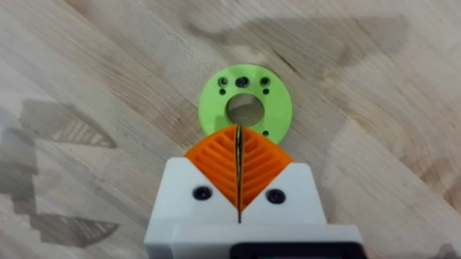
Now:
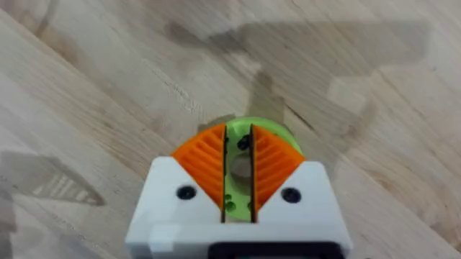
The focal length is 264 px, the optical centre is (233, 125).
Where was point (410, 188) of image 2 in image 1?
[381, 124]
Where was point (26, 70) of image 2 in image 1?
[44, 24]
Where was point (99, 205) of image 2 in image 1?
[112, 147]
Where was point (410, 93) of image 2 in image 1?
[381, 38]
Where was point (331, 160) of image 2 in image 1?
[313, 101]
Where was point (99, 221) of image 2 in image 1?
[111, 161]
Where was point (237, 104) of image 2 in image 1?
[231, 51]
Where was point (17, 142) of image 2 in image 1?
[37, 90]
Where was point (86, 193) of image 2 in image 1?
[99, 136]
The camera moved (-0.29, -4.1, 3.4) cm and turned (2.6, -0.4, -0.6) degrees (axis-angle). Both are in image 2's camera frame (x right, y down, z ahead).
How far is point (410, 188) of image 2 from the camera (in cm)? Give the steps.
Same point in image 1: (381, 124)
Lens distortion: small
Without the rotation = (381, 124) rotated by (-2.6, 0.4, 0.6) degrees = (384, 138)
Disparity in y = 138 - 188 = -50 px
Pixels from centre = 138 - 125 = 13 px
Depth = (focal length * move down - pixels from centre * move ahead) / disparity = (264 * (-4.1) - 13 * 3.4) / (-50) = (-1082.4 - 44.2) / (-50) = -1126.6 / (-50) = 22.5 cm
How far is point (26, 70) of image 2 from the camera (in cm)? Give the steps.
Same point in image 1: (44, 24)
Lens distortion: small
Without the rotation = (44, 24) rotated by (-2.6, 0.4, 0.6) degrees = (51, 36)
Disparity in y = 36 - 70 = -34 px
Pixels from centre = 36 - 125 = -89 px
Depth = (focal length * move down - pixels from centre * move ahead) / disparity = (264 * (-4.1) - (-89) * 3.4) / (-34) = (-1082.4 - (-302.6)) / (-34) = -779.8 / (-34) = 22.9 cm
